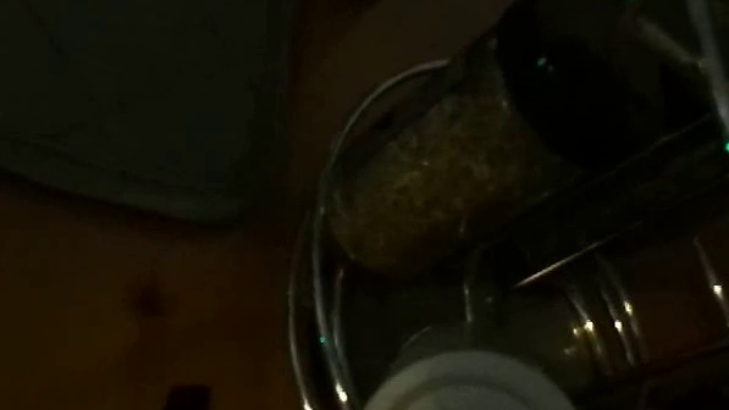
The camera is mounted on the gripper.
**Question:** Quick one: depth of the bottom rack seen at (305, 371)? Roughly is fine.
**Answer:** 23 cm

**Question:** Looking from the camera, how much further away is the grey mat seen at (87, 65) than the spot at (481, 370)? Roughly is fine.
**Answer:** 8 cm

**Question:** In terms of distance from the camera, by what margin does the spot at (47, 145) exceed the spot at (722, 26)? Roughly is fine.
**Answer:** 7 cm

**Question:** How much distance separates the camera from the yellow-filled jar seen at (436, 181)? Roughly is fine.
**Answer:** 22 cm

**Question:** Say the depth of the spot at (468, 232). Roughly is fine.
**Answer:** 23 cm

**Question:** Where along the depth axis is the spot at (678, 14), counting from the camera? Roughly is fine.
**Answer:** 16 cm

**Question:** For this image, determine the depth of the spot at (481, 88). Roughly is fine.
**Answer:** 21 cm

